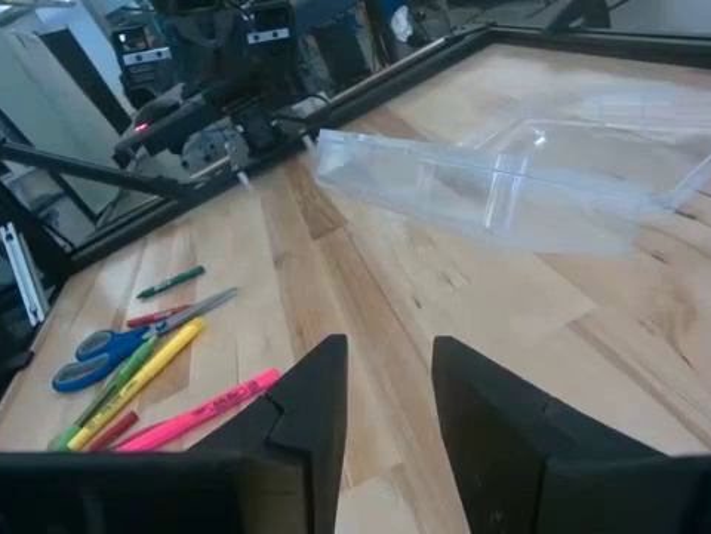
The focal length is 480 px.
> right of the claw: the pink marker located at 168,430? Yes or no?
No.
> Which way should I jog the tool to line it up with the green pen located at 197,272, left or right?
left
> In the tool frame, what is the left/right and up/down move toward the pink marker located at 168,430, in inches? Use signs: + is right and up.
[-5.2, -6.3]
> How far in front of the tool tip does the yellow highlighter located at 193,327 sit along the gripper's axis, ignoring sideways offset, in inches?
11.1
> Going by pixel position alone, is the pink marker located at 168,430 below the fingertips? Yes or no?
Yes.
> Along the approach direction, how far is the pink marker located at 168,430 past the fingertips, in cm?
17.1
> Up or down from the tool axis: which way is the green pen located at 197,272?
down
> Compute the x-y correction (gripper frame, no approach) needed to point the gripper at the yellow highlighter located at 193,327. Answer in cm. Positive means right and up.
[-14.5, -13.7]
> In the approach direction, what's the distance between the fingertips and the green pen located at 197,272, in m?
0.390
